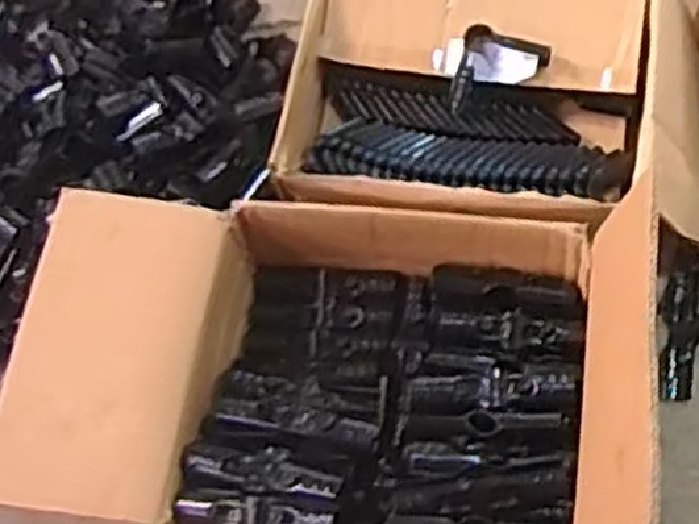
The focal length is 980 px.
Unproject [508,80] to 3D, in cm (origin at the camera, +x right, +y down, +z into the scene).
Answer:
(15.4, -17.2, 93.4)

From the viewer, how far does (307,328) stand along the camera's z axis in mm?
910

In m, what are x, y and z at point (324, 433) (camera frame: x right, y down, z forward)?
(-0.018, 0.138, 0.788)

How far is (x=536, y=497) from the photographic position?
710mm

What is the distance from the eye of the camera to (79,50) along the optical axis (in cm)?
105.3

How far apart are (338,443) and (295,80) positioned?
33.8cm

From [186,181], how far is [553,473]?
440 mm

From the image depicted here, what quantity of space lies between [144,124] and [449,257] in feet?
1.103

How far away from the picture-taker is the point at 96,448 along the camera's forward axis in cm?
77.3

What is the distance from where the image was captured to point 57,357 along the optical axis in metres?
0.791

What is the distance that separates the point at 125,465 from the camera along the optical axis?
2.517 ft

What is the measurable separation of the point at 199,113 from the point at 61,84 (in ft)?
0.451

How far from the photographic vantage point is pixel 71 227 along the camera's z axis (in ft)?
2.715

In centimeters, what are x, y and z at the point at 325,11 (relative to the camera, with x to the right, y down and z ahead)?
(-1.8, -23.6, 96.0)

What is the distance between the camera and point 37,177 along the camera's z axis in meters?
0.978

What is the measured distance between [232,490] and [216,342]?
152 mm

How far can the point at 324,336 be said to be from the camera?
0.906 m
